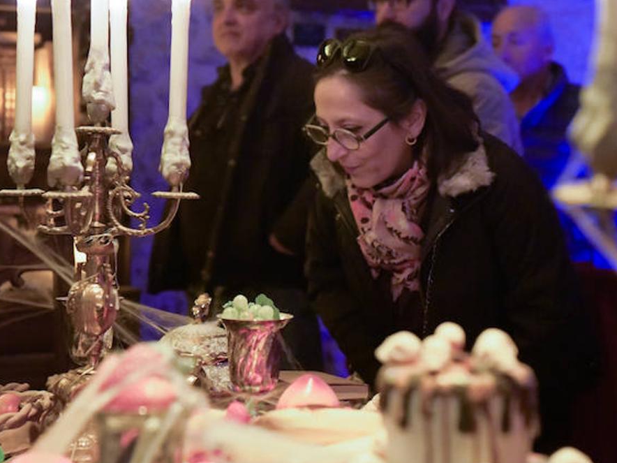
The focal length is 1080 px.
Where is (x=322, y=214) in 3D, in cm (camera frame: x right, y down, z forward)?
(3, -4, 242)

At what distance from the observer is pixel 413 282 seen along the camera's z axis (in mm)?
2212

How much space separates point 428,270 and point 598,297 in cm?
35

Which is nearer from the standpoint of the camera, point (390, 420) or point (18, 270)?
point (390, 420)

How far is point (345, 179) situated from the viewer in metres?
2.28

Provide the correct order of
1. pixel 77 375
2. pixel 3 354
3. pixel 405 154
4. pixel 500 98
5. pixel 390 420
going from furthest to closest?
pixel 3 354, pixel 500 98, pixel 405 154, pixel 77 375, pixel 390 420

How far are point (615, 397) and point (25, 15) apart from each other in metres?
1.38

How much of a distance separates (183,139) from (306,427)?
0.51 metres

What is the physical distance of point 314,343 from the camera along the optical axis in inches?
129

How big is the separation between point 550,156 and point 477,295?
5.11 ft

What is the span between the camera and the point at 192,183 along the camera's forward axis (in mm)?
3490

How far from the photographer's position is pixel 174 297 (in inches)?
163

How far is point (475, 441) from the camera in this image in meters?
0.64

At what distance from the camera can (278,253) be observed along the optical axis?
11.1 feet

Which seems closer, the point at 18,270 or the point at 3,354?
the point at 18,270

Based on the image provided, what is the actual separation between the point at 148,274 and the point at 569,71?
1.65 metres

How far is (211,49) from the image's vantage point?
4054 mm

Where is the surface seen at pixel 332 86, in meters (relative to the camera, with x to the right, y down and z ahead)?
(0.05, -0.27, 2.05)

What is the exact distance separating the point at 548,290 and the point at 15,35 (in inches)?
89.7

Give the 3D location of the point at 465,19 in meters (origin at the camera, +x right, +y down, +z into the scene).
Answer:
(0.46, -0.62, 3.18)

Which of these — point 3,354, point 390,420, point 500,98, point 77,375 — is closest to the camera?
point 390,420

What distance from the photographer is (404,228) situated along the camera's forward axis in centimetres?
213

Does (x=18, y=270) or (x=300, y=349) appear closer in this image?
(x=18, y=270)
